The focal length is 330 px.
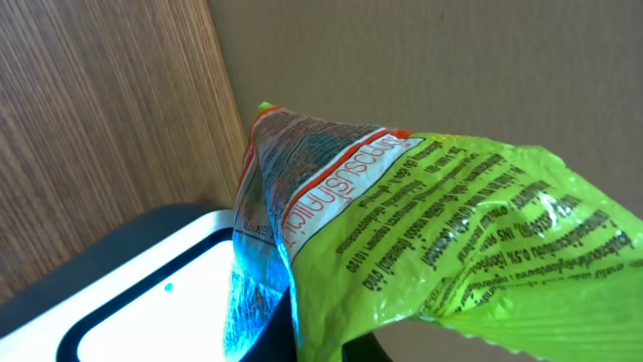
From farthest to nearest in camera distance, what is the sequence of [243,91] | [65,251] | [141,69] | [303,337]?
[243,91], [141,69], [65,251], [303,337]

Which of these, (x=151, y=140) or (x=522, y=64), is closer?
(x=522, y=64)

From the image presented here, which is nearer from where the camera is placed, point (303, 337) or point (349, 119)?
point (303, 337)

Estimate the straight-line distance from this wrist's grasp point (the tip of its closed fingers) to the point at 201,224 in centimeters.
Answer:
7.2

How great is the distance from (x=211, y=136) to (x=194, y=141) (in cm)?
1.5

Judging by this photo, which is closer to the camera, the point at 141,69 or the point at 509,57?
the point at 509,57

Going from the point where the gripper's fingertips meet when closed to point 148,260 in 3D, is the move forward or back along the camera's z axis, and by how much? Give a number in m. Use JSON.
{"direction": "forward", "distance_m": 0.037}

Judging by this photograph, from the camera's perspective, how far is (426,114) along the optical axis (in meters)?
0.18

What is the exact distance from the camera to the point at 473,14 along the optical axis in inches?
5.89

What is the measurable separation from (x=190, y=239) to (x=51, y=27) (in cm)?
13.5

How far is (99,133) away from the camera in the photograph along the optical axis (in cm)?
18.4

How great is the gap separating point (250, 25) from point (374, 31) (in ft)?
0.31

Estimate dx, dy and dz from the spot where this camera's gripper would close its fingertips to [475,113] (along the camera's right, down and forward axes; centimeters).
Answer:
(8.0, -6.9, 7.0)

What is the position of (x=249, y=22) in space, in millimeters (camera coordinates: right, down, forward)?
(-48, -110, 227)

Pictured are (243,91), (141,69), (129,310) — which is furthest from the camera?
(243,91)

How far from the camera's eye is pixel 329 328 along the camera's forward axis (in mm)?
64

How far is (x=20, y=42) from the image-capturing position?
6.16 inches

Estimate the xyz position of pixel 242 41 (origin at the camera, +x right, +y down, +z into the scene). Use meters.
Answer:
(-0.056, -0.101, 0.238)

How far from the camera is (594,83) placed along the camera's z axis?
0.13 meters

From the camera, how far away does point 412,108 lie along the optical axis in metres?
0.18

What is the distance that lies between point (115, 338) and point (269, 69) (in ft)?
0.60

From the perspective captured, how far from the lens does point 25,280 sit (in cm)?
15.8

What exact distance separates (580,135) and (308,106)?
5.94 inches

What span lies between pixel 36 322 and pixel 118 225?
8.5 centimetres

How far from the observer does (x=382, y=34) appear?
17.7 cm

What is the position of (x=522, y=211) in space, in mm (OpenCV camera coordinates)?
(47, 7, 74)

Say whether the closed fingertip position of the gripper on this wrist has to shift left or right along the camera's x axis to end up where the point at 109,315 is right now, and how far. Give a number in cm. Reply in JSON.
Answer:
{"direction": "left", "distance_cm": 8.1}
